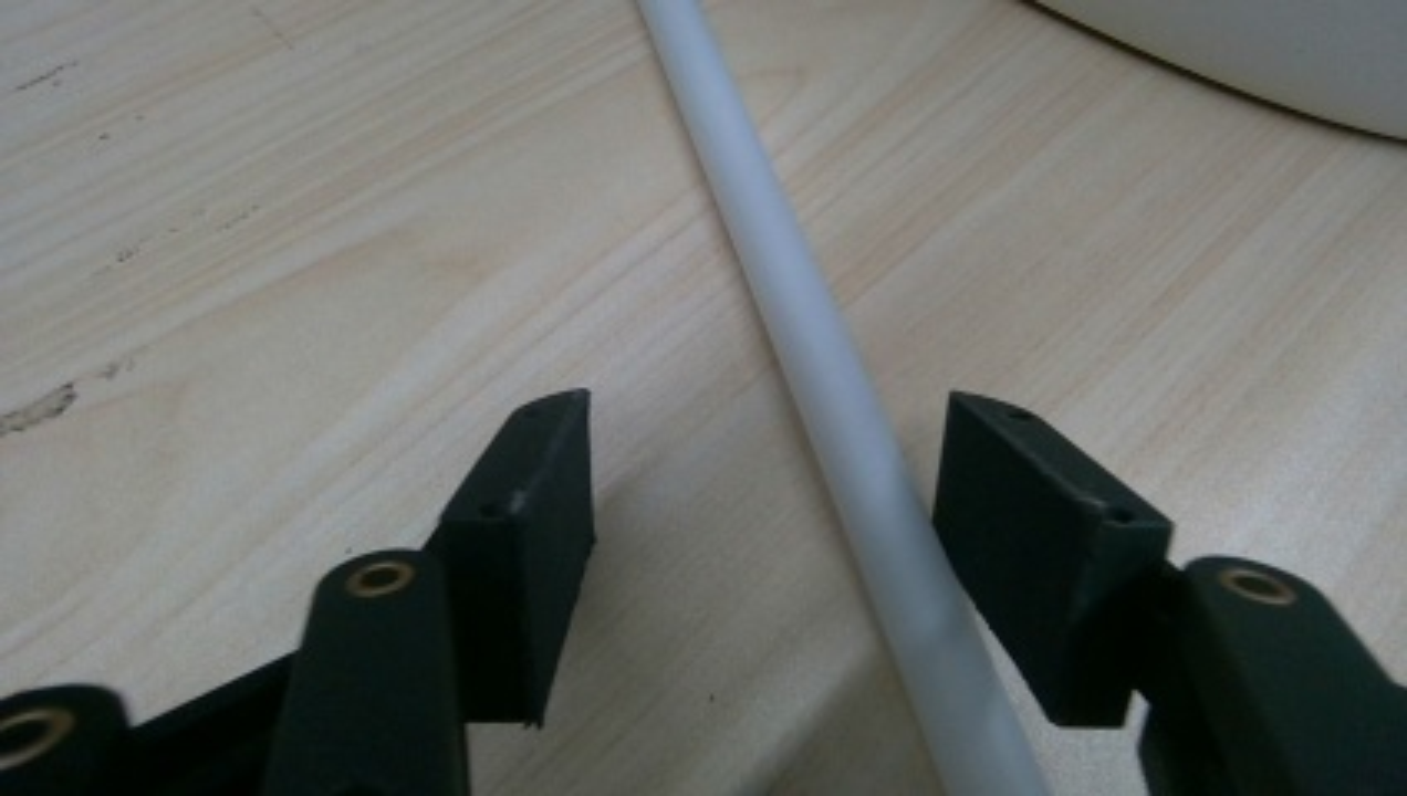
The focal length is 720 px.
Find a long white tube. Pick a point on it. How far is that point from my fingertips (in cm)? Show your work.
Where the fingertips would meet: at (769, 439), depth ≈ 11.2 cm
Long white tube: at (983, 761), depth ≈ 8.6 cm
Forward = object depth − fingertip depth = 8.6 − 11.2 = -2.6 cm
Right of the fingertips ≈ 2.3 cm
Down from the fingertips ≈ 3.7 cm
Total distance = √(forward² + right² + down²) = √((-2.6)² + 2.3² + 3.7²) = 5.1 cm
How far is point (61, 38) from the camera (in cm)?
15.9
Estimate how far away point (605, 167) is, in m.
0.141
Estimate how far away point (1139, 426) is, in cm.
11.7
